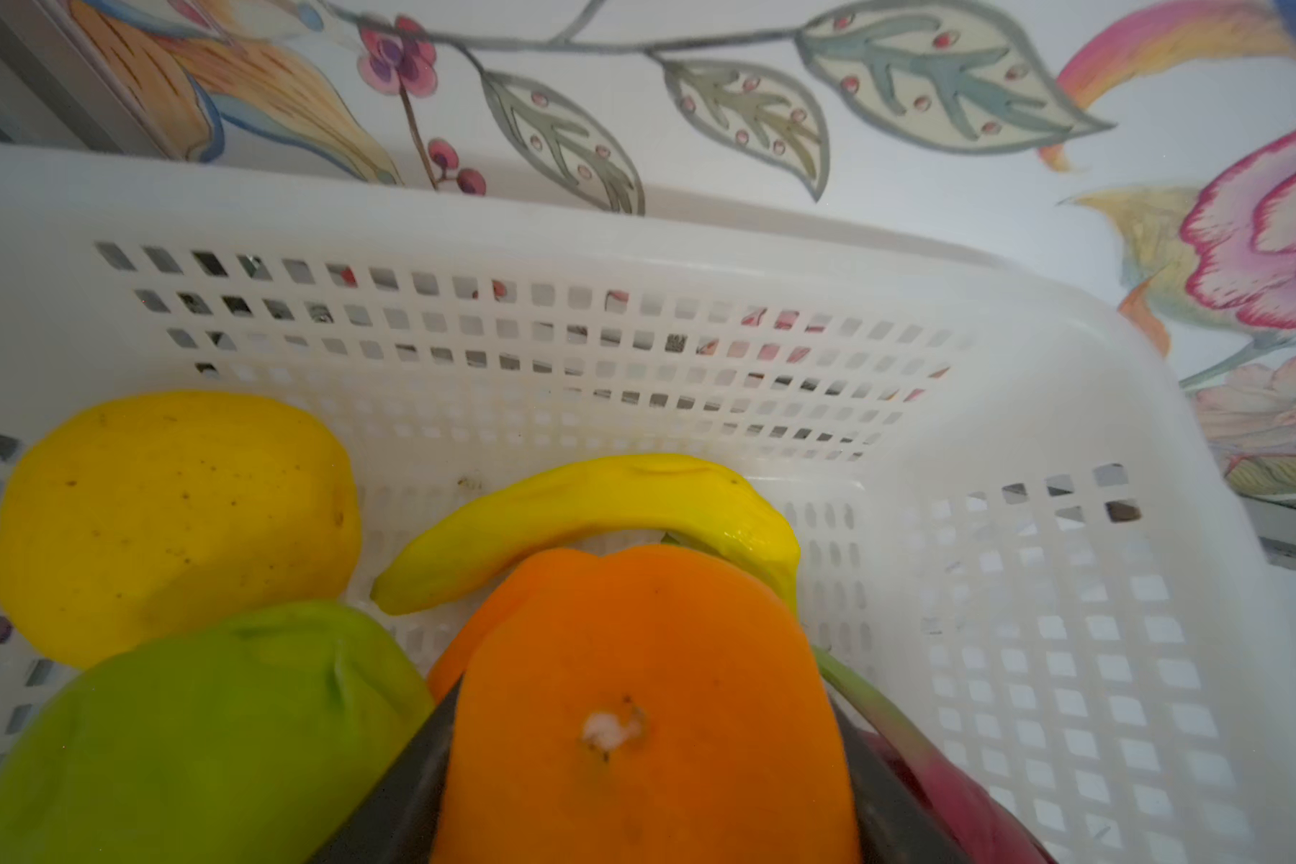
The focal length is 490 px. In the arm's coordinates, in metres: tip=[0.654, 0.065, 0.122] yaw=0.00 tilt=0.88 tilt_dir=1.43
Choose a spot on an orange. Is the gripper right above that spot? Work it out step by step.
Orange: at (641, 704)
Spot straight below the gripper: (637, 695)
Gap right in the picture ~ -0.005 m
Gap up in the picture ~ 0.002 m
Picture right, in the arm's axes = (cos(yaw), sin(yaw)) = (cos(0.00), sin(0.00)) = (1.000, 0.000)
Picture up, in the arm's axes = (-sin(yaw), cos(yaw)) = (0.000, 1.000)
Move = gap right * picture right + gap up * picture up = -0.005 * (1.000, 0.000) + 0.002 * (0.000, 1.000) = (-0.005, 0.002) m
Goal = tip + move = (0.654, 0.065) + (-0.005, 0.002) = (0.649, 0.067) m
Length of the move = sqrt((-0.005)**2 + 0.002**2) = 0.005 m
Lined up (within 0.02 m)? 0.005 < 0.02, so yes
